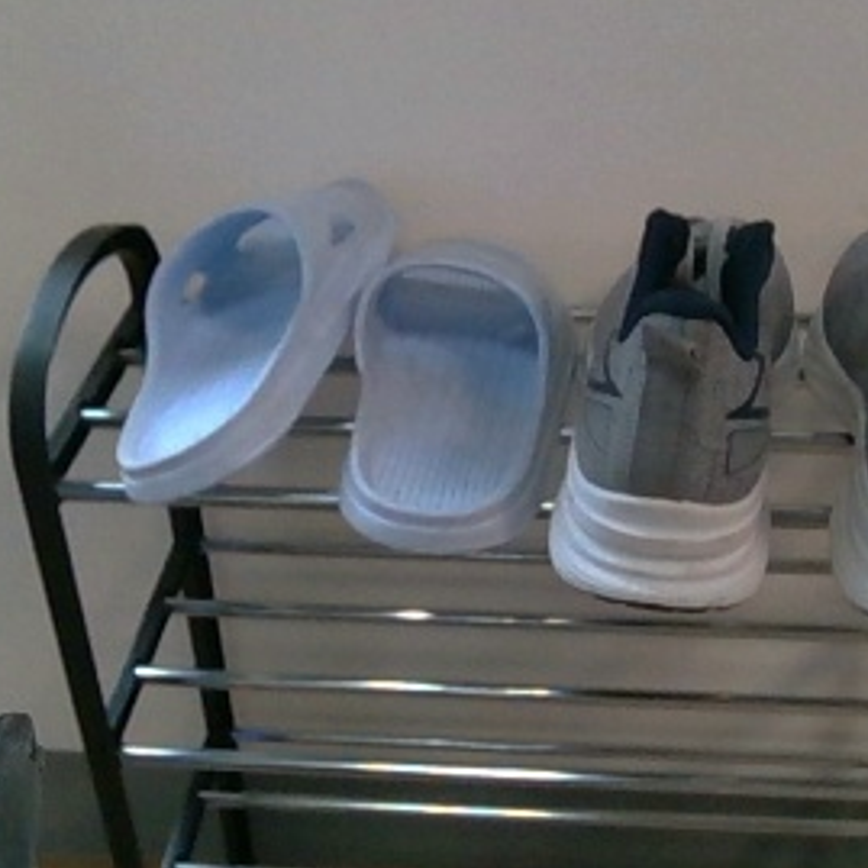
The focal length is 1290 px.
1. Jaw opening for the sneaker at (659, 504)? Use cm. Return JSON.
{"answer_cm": 6.8}
